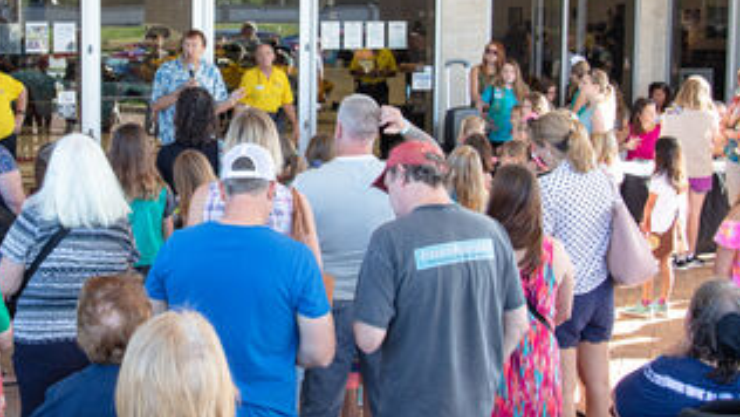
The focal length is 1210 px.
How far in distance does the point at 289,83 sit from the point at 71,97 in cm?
232

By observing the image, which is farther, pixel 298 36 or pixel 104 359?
pixel 298 36

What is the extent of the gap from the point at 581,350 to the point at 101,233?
2.54 meters

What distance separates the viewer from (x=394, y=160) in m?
4.23

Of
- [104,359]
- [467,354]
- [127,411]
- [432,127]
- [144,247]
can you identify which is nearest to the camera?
[127,411]

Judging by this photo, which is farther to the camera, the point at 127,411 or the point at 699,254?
the point at 699,254

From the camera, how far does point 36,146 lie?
11845 millimetres

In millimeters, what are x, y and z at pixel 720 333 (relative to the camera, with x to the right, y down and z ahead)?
(1073, 386, 3905)

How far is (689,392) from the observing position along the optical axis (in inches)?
157

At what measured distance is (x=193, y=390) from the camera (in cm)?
250

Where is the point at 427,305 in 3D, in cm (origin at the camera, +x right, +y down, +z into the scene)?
(18, 32, 403)

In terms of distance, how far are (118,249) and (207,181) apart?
1.24m

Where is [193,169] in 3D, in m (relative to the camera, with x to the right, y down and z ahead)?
(-0.84, -0.18, 5.70)

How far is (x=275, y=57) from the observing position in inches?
506

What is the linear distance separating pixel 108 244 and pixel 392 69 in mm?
9724

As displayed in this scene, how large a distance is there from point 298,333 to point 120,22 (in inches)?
344

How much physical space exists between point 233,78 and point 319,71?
44.3 inches

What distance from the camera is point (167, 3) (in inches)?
486

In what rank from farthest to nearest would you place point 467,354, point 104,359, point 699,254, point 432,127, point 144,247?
1. point 432,127
2. point 699,254
3. point 144,247
4. point 467,354
5. point 104,359

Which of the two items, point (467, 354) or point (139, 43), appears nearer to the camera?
point (467, 354)

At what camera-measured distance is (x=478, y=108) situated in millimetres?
13127

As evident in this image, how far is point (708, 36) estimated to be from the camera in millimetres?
15445

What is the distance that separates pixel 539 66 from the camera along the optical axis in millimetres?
15089
